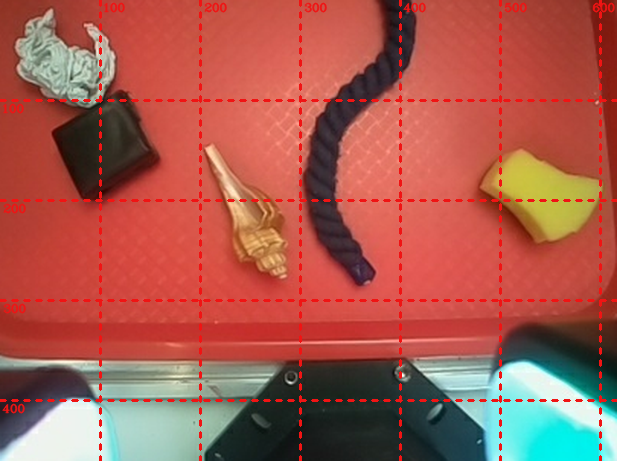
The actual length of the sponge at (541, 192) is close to 59 mm.
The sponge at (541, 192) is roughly 38 mm across.
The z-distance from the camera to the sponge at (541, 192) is 264 mm.
